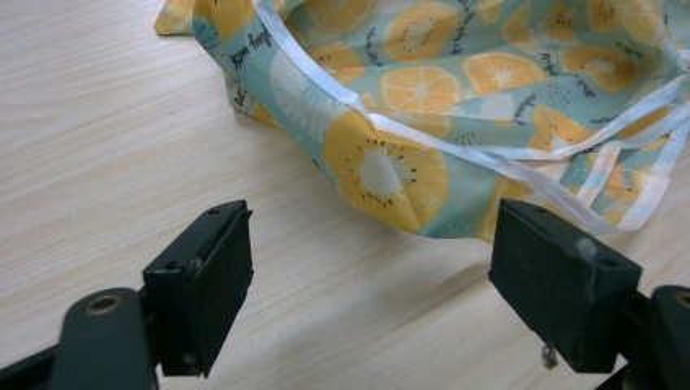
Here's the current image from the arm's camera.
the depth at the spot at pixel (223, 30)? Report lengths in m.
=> approximately 0.141 m
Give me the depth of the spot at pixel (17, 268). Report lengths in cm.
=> approximately 15.0 cm
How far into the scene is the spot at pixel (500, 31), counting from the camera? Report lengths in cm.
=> approximately 22.4 cm
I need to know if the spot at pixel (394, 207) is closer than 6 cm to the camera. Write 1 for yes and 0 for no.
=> 0
